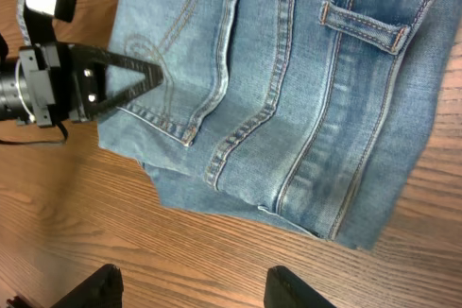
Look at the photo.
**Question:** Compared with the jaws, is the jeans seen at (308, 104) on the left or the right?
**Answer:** Right.

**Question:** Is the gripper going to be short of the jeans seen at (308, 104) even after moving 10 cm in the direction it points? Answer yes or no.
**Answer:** Yes.

